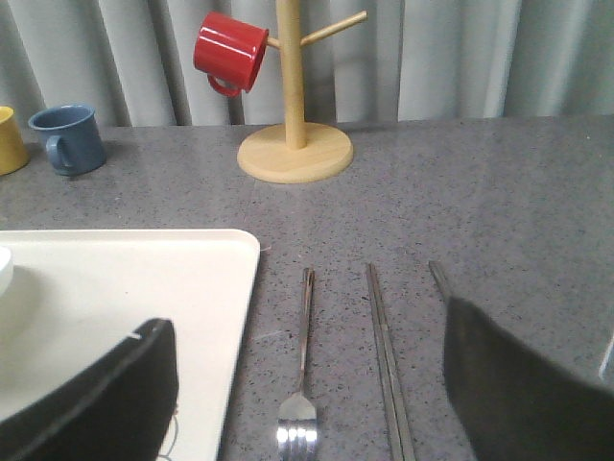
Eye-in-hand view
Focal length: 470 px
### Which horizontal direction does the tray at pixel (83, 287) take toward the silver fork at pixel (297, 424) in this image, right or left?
Right

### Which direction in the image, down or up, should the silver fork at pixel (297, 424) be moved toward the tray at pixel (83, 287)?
Up

